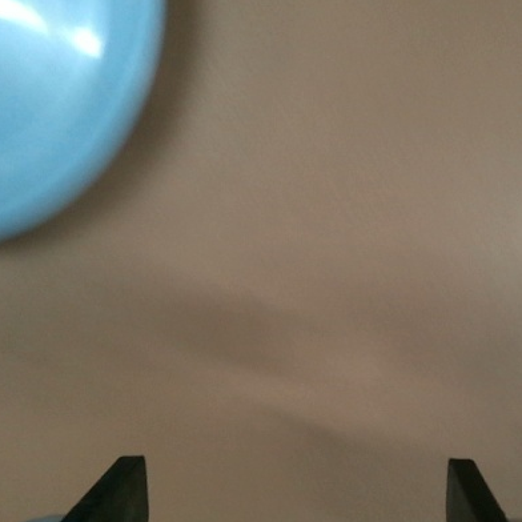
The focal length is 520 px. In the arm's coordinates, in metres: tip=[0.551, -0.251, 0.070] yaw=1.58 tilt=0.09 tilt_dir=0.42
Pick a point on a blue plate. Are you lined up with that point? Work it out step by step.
Blue plate: at (5, 100)
Where the gripper would land: (300, 400)
Gap right in the image ≈ -0.113 m
Gap up in the image ≈ 0.133 m
Image right, in the arm's axes = (cos(yaw), sin(yaw)) = (cos(1.58), sin(1.58)) = (-0.009, 1.000)
Image up, in the arm's axes = (-sin(yaw), cos(yaw)) = (-1.000, -0.009)
Move = gap right × image right + gap up × image up = -0.113 × (-0.009, 1.000) + 0.133 × (-1.000, -0.009) = (-0.132, -0.114) m
New position = tip + move = (0.551, -0.251) + (-0.132, -0.114) = (0.419, -0.365) m
Distance to move = √((-0.132)² + (-0.114)²) = 0.174 m
Lined up (within 0.02 m)? 0.174 ≥ 0.02, so no
